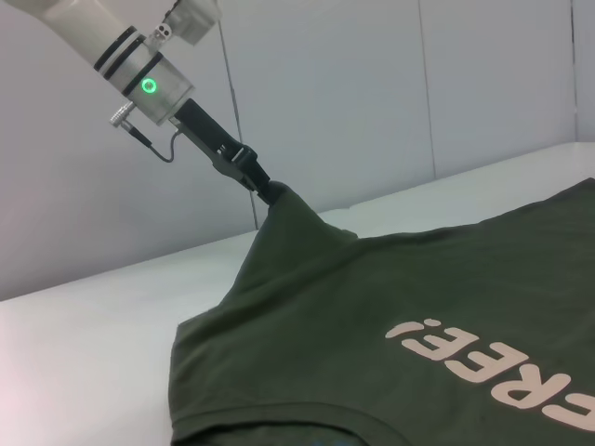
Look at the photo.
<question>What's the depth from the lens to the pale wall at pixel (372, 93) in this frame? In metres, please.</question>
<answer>Looking through the camera, the pale wall at pixel (372, 93) is about 1.008 metres away.</answer>
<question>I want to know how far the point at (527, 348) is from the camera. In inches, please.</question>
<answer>The range from the camera to the point at (527, 348) is 15.8 inches.</answer>
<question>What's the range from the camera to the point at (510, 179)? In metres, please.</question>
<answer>The depth of the point at (510, 179) is 0.984 metres.</answer>
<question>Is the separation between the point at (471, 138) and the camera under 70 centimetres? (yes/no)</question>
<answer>no</answer>
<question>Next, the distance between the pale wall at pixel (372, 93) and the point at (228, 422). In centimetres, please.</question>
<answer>The Euclidean distance from the pale wall at pixel (372, 93) to the point at (228, 422) measures 75.9 centimetres.</answer>
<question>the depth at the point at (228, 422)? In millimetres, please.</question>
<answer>The camera is separated from the point at (228, 422) by 363 millimetres.</answer>
